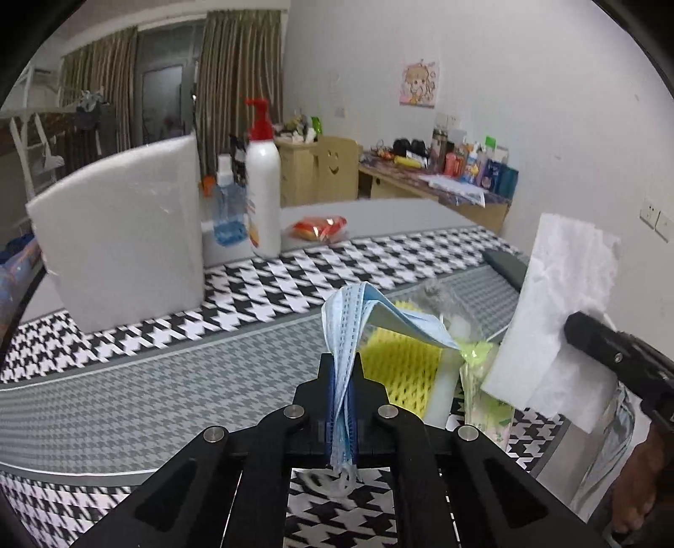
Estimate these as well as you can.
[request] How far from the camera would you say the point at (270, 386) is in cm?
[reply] 18.2 cm.
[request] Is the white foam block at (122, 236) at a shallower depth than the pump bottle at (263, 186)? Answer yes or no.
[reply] Yes.
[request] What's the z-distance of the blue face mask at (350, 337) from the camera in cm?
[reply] 10.3 cm.
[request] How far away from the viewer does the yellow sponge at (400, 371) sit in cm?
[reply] 18.2 cm.
